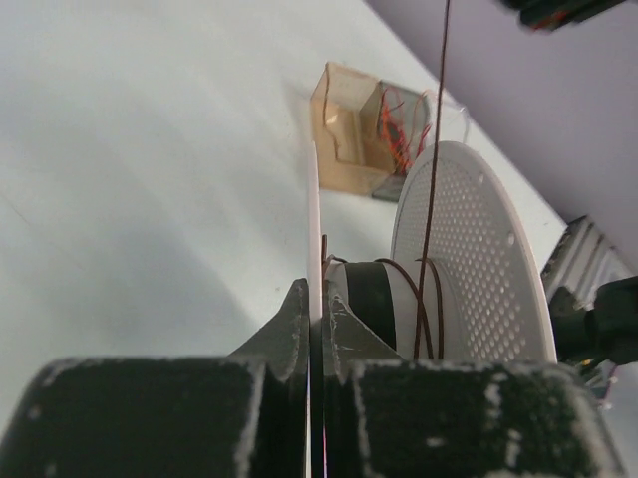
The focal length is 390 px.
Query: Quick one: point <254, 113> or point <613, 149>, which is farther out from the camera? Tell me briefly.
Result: Point <613, 149>.
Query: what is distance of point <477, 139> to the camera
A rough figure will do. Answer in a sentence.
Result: I'd say 70 centimeters.
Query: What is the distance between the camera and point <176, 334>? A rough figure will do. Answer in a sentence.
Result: The depth is 36 centimeters.
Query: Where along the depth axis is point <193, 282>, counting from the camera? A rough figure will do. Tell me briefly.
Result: Depth: 38 centimeters.
